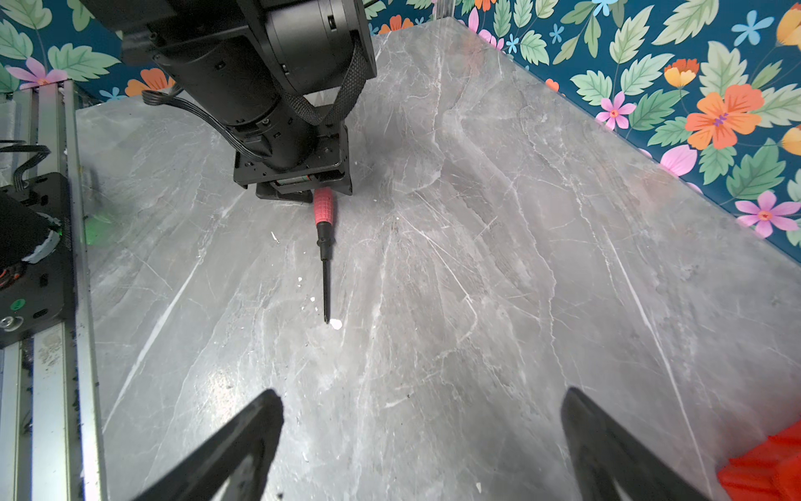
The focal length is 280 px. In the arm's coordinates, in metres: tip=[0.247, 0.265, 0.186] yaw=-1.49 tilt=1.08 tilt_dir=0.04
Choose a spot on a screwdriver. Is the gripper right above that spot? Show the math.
Screwdriver: at (326, 246)
Spot straight below the gripper: (402, 432)
Offset right in the image ≈ -0.089 m
Offset up in the image ≈ 0.166 m
Image right, in the arm's axes = (cos(yaw), sin(yaw)) = (cos(-1.49), sin(-1.49)) = (0.081, -0.997)
Image up, in the arm's axes = (-sin(yaw), cos(yaw)) = (0.997, 0.081)
Move = offset right × image right + offset up × image up = -0.089 × (0.081, -0.997) + 0.166 × (0.997, 0.081) = (0.158, 0.102) m
Target = tip + move = (0.247, 0.265) + (0.158, 0.102) = (0.405, 0.367) m
Distance to move = √(0.158² + 0.102²) = 0.188 m
Lined up (within 0.02 m)? 0.188 ≥ 0.02, so no
